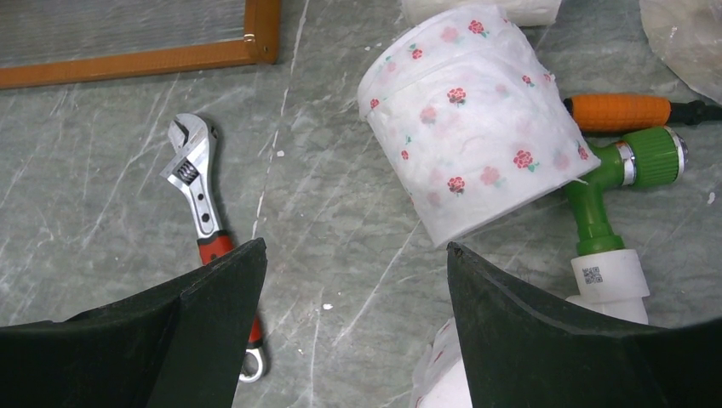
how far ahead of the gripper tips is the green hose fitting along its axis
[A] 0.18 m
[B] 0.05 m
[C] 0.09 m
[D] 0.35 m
C
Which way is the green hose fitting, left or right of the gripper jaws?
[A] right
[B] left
A
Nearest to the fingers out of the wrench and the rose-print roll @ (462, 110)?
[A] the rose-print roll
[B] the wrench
A
